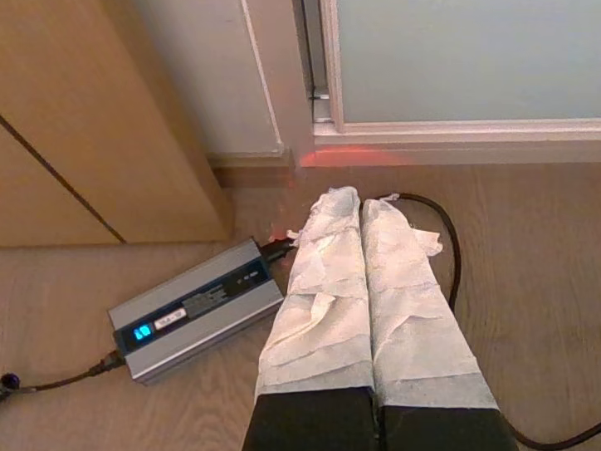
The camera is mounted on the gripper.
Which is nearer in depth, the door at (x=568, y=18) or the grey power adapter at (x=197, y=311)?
door
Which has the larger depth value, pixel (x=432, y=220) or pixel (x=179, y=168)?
pixel (x=432, y=220)
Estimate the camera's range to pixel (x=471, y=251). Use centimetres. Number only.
77.2
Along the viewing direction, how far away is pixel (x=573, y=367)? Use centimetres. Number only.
69.0
